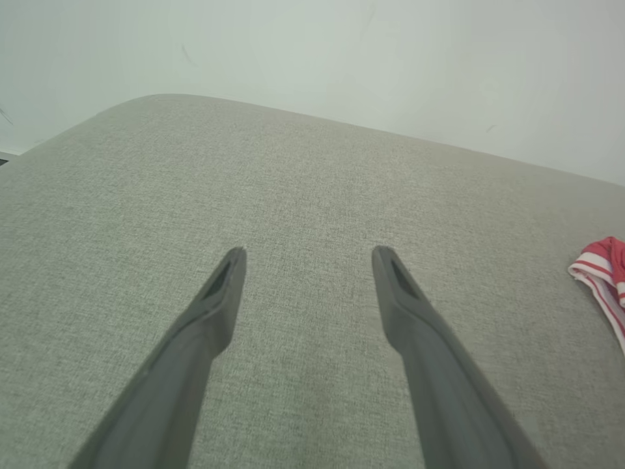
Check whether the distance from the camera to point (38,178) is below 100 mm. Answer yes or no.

No

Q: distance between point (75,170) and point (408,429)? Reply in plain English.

It's about 309 mm.

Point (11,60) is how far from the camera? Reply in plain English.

That's 591 mm.

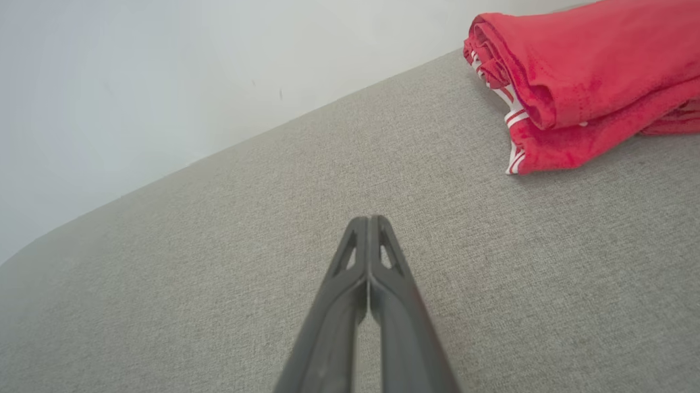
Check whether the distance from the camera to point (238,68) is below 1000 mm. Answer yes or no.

Yes

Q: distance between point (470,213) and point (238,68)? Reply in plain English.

It's about 516 mm.

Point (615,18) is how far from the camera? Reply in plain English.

That's 185 mm.

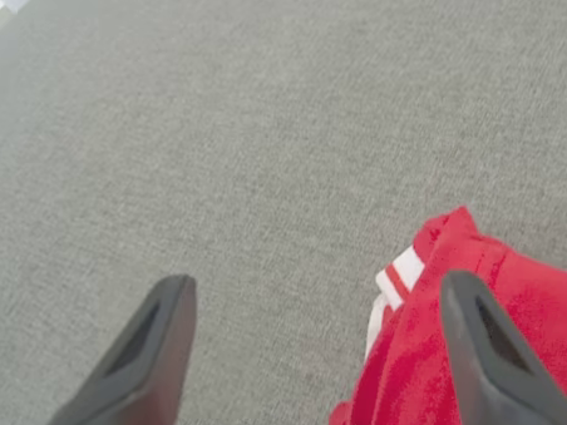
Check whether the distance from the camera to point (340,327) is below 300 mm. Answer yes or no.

Yes

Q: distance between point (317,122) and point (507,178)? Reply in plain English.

It's about 90 mm.

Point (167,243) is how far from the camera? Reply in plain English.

That's 260 mm.

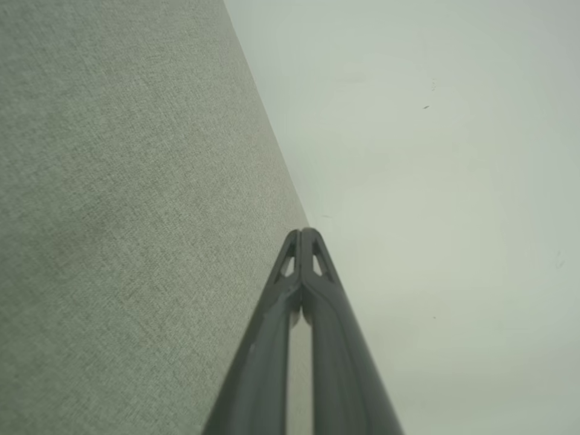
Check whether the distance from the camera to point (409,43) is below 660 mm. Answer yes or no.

Yes

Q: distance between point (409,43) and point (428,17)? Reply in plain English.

It's about 41 mm.

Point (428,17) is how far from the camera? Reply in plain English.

That's 416 mm.

